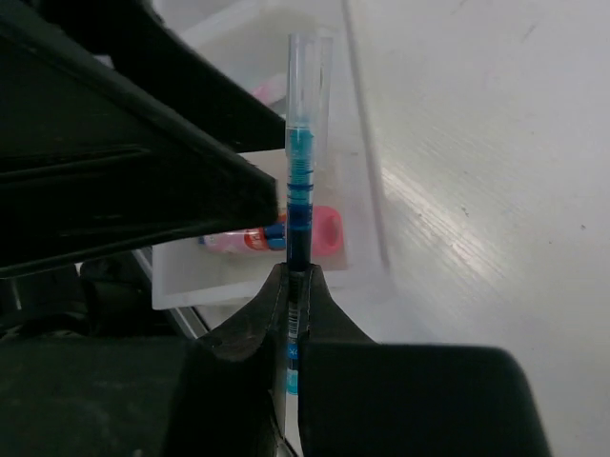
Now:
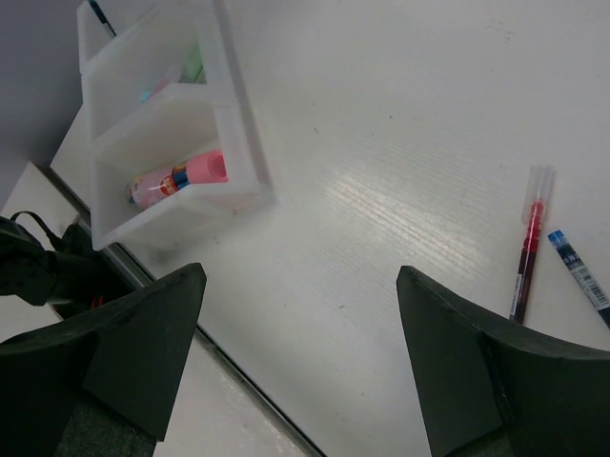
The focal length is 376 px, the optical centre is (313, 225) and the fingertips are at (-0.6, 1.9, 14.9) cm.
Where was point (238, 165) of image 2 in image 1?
[362, 244]
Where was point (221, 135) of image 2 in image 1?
[342, 195]
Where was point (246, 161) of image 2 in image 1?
[371, 238]
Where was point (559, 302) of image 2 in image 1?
out of view
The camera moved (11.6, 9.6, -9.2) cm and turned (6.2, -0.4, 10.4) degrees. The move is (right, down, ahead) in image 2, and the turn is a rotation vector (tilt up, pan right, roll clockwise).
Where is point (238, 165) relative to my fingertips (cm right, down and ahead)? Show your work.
In image 1: (362, 244)
Lens distortion: small
With the camera's turn undone = (362, 244) rotated by (-6.2, 0.4, -10.4) degrees = (372, 275)
Parallax in x = 372 - 238 = 134 px
Pixels from centre = 372 - 313 = 59 px
Depth = (focal length · move right - pixels from centre · move ahead) / parallax = (376 · 11.6 - 59 · (-9.2)) / 134 = (4361.6 - (-542.8)) / 134 = 4904.4 / 134 = 36.6 cm
Right of the camera = (x - centre x) · depth / focal length = (238 - 313) · 36.6 / 376 = -7.3 cm
Down from the camera = (y - centre y) · depth / focal length = (165 - 225) · 36.6 / 376 = -5.8 cm
Offset = (right, down, depth) - fingertips = (-7.3, -5.8, 36.6) - (-0.6, 1.9, 14.9) = (-6.7, -7.7, 21.7) cm
Would closing now pinch that exact spot? no
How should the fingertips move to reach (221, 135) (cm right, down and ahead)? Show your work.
In image 1: (342, 195)
Lens distortion: small
With the camera's turn undone = (342, 195) rotated by (-6.2, 0.4, -10.4) degrees = (342, 231)
Parallax in x = 342 - 221 = 121 px
Pixels from centre = 342 - 313 = 29 px
Depth = (focal length · move right - pixels from centre · move ahead) / parallax = (376 · 11.6 - 29 · (-9.2)) / 121 = (4361.6 - (-266.8)) / 121 = 4628.4 / 121 = 38.3 cm
Right of the camera = (x - centre x) · depth / focal length = (221 - 313) · 38.3 / 376 = -9.4 cm
Down from the camera = (y - centre y) · depth / focal length = (135 - 225) · 38.3 / 376 = -9.2 cm
Offset = (right, down, depth) - fingertips = (-9.4, -9.2, 38.3) - (-0.6, 1.9, 14.9) = (-8.8, -11.1, 23.4) cm
Would closing now pinch that exact spot? no
